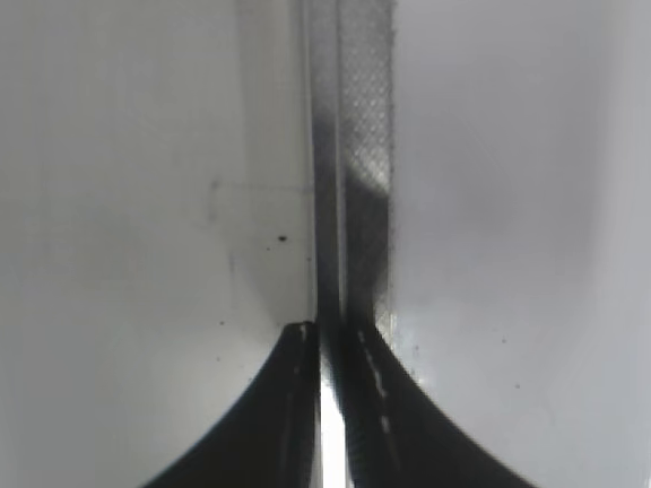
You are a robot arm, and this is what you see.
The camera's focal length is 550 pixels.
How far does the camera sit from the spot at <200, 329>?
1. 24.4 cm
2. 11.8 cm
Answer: 2
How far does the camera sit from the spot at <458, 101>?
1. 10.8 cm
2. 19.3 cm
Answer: 1
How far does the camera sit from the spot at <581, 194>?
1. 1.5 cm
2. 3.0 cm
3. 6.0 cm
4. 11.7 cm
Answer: 4
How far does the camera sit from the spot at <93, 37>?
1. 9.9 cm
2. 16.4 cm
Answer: 1
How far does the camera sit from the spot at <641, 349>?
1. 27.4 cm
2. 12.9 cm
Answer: 2
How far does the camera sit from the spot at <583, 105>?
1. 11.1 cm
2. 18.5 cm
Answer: 1
